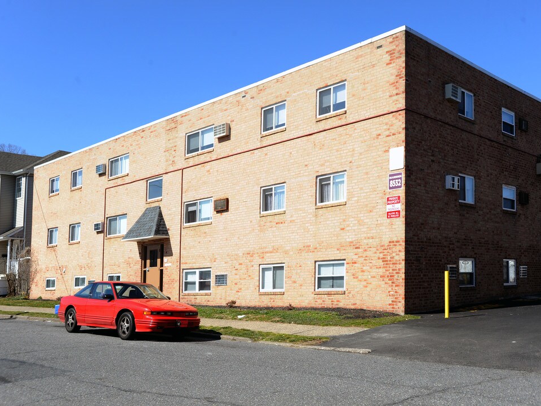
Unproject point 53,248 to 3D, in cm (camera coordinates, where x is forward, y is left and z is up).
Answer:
(3322, 1221, -255)

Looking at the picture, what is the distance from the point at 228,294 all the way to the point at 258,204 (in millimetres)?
3684

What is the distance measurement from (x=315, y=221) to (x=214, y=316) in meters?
4.44

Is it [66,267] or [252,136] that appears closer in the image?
[252,136]

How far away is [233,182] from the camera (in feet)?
73.6

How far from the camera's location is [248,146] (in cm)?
2196

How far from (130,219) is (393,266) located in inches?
582

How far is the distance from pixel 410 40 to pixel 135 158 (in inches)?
579

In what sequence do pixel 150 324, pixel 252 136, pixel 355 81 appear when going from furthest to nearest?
pixel 252 136
pixel 355 81
pixel 150 324

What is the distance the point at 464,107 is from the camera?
19.5 m

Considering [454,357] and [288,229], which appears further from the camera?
[288,229]

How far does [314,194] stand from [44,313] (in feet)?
38.5

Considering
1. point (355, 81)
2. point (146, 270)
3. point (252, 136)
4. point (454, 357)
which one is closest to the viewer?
point (454, 357)

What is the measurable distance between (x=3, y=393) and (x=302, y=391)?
386 cm

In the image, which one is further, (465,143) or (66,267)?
(66,267)

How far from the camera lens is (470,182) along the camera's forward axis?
1942 centimetres

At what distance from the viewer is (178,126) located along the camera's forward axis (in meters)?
25.3

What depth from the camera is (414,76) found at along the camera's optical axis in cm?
1749

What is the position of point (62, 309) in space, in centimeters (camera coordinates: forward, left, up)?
(1614, 569, -290)

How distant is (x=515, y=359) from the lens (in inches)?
386

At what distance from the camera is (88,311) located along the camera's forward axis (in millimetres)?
15205

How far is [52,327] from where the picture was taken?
691 inches

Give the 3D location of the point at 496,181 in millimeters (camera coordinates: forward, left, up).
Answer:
(20552, -7901, 738)
